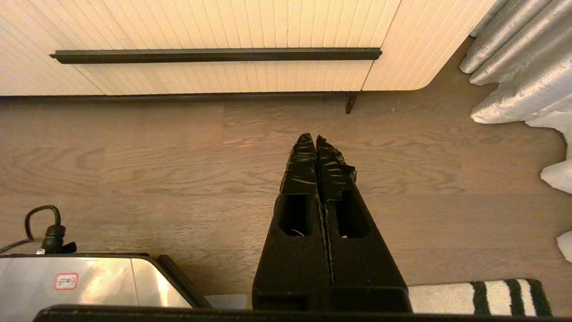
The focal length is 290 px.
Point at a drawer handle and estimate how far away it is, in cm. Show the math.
Location: (214, 55)
Edge pixels: (51, 57), (381, 53)
Size in the image = √((381 − 51)² + (57 − 53)²) = 330 px
Real size ≈ 59.5 cm
Depth = focal length × real size ÷ size in the image = 290 × 59.5 ÷ 330 = 52.3 cm
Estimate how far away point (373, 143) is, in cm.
74.7
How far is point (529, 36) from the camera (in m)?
0.614
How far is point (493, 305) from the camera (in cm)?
60.6
